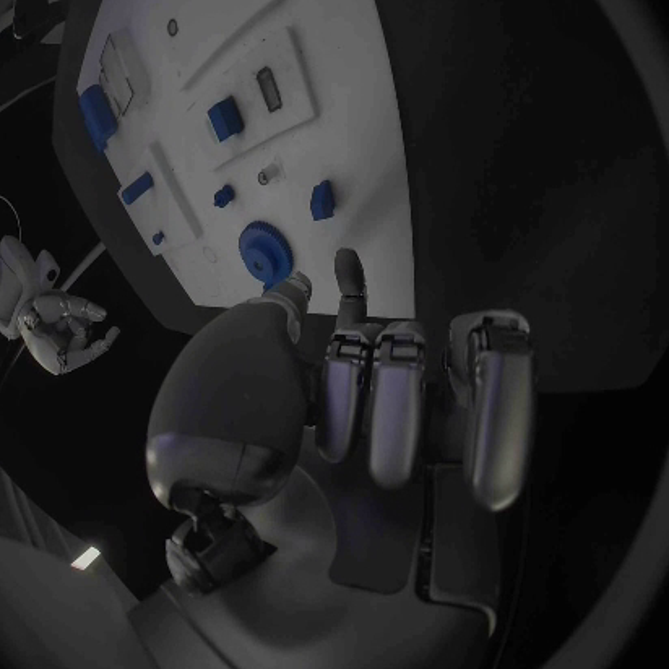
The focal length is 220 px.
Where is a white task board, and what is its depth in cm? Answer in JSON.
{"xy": [338, 135], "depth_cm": 13.3}
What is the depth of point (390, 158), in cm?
12.9
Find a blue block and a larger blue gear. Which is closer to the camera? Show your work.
Blue block: at (224, 119), depth ≈ 12.9 cm
Larger blue gear: at (265, 252), depth ≈ 20.2 cm
Comparison: 12.9 < 20.2
Answer: blue block
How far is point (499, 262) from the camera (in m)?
0.138
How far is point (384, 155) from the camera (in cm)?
12.9
